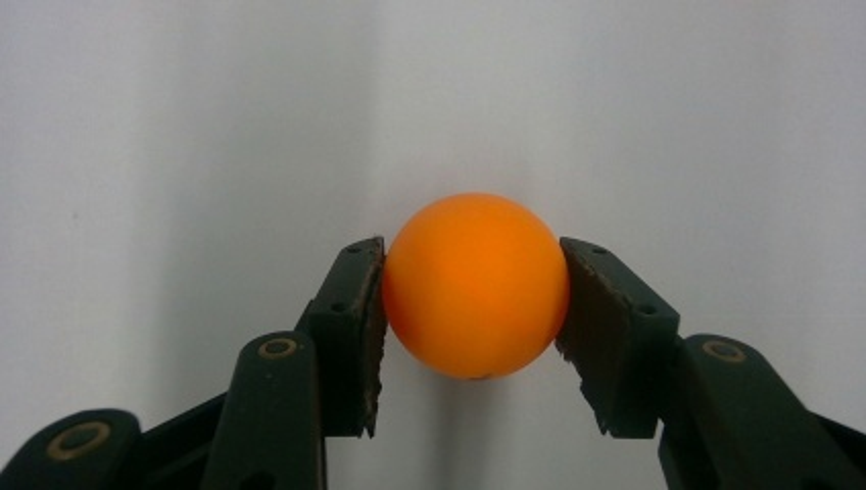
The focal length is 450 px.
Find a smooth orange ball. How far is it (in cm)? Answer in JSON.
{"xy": [476, 272], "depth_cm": 7.5}
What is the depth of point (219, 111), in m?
0.147
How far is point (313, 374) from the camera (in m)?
0.060
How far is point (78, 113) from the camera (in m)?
0.149
